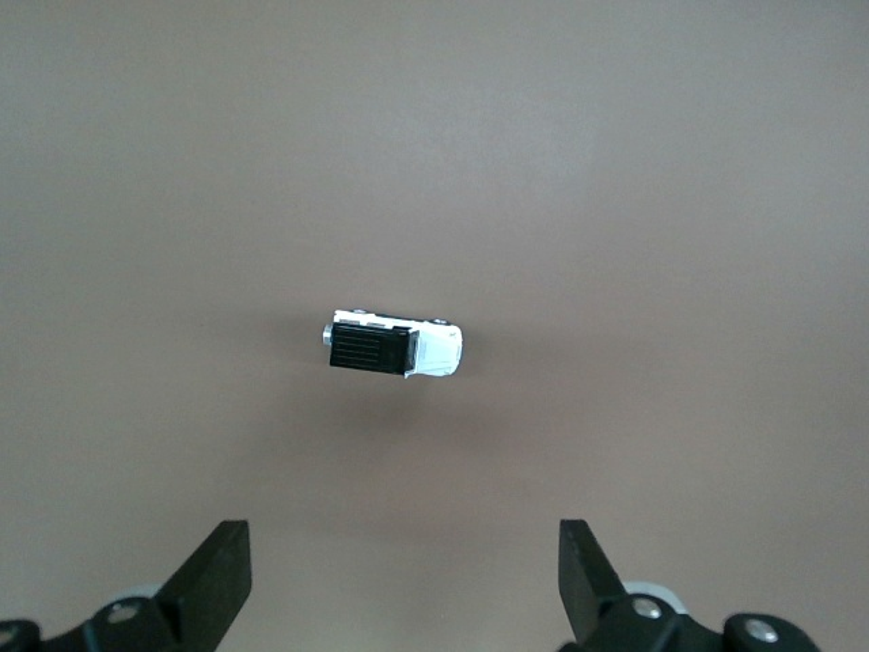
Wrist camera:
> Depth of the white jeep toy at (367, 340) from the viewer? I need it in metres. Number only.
0.478
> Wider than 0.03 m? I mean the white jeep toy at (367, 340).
Yes.
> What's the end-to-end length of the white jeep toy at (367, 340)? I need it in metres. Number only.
0.130
